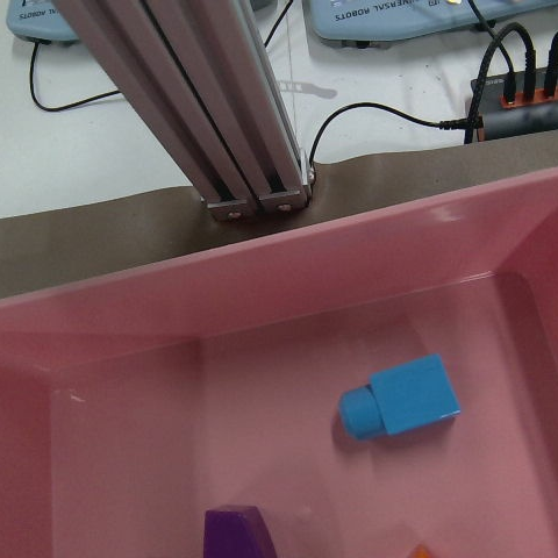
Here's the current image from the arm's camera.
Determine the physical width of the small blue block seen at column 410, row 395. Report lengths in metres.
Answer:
Approx. 0.031 metres
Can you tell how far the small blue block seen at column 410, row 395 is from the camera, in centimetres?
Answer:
Approx. 27.0 centimetres
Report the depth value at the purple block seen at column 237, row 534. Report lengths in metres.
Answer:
Approx. 0.267 metres
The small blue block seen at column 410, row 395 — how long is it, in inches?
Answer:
Approx. 2.2 inches
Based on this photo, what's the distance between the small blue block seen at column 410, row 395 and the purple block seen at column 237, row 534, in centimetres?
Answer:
Approx. 11.0 centimetres
